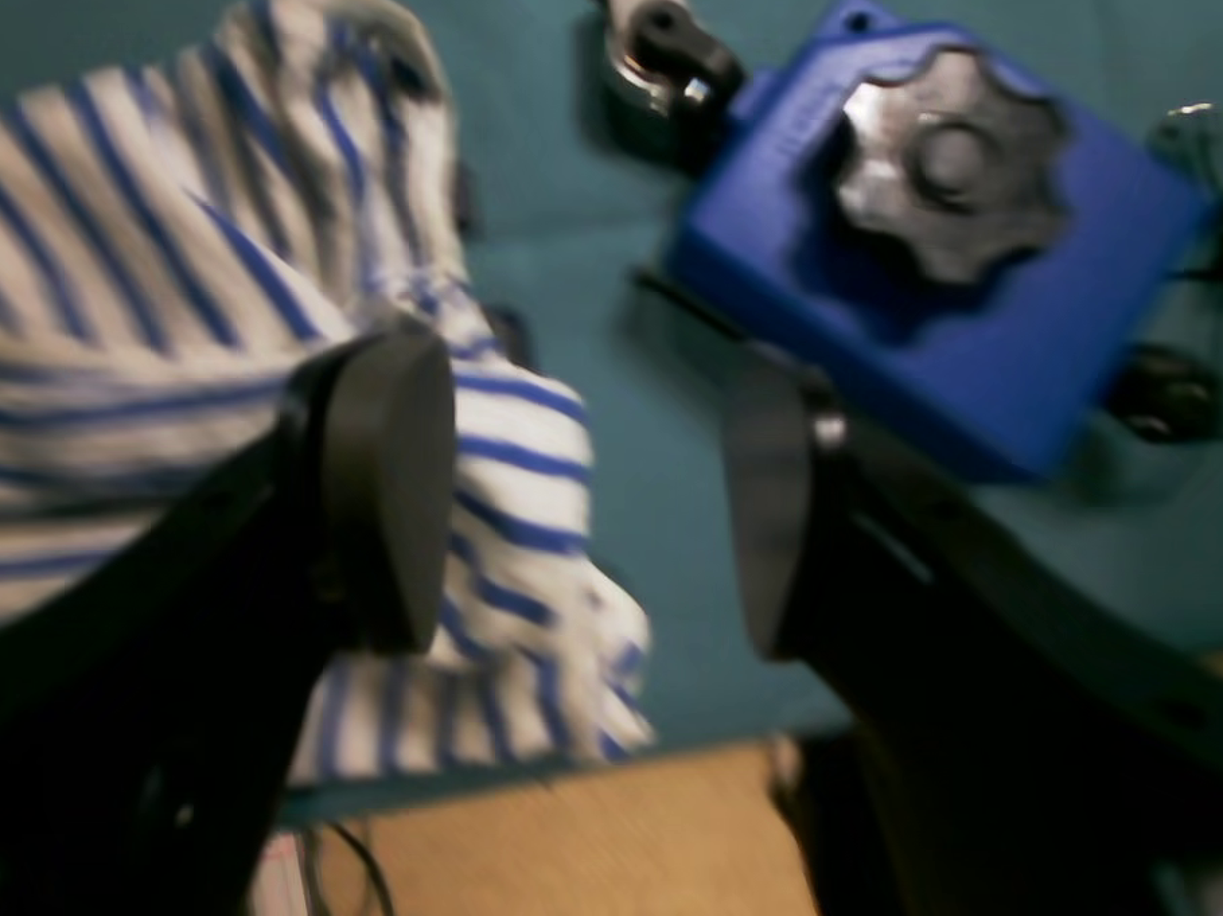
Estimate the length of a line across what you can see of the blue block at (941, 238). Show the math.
Physical size ≈ 12.8 cm
Opposite edges: (738, 103), (1121, 358)
Size in the image = √((1121 − 738)² + (358 − 103)²) = 460 px
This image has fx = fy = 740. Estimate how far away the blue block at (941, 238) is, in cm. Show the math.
Distance from the camera = focal length × physical size ÷ size in the image = 740 × 12.8 ÷ 460 = 20.6 cm
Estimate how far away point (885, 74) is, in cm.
18.8
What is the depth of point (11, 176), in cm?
21.1
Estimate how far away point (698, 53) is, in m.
0.211
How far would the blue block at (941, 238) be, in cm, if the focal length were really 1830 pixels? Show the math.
Distance from the camera = focal length × physical size ÷ size in the image = 1830 × 12.8 ÷ 460 = 50.9 cm
